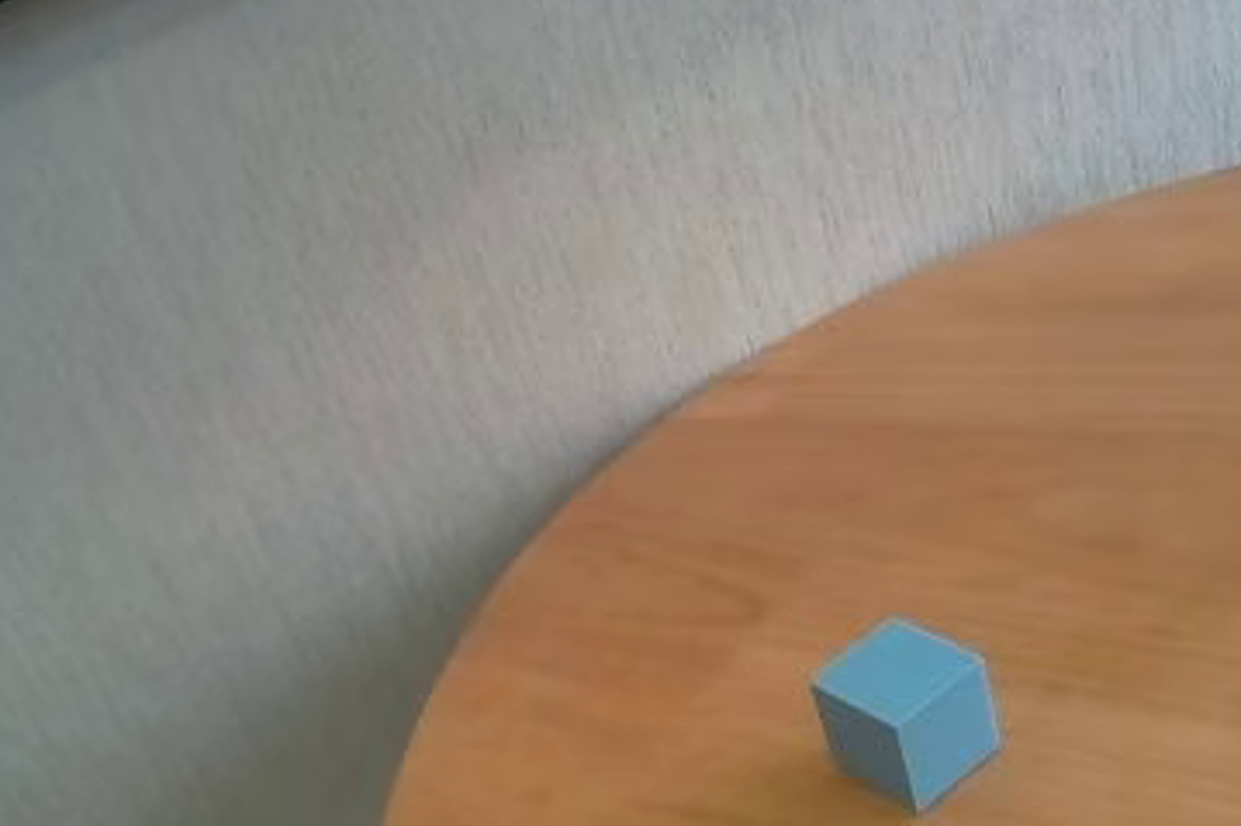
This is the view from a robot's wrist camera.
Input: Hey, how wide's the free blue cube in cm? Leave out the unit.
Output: 4.4
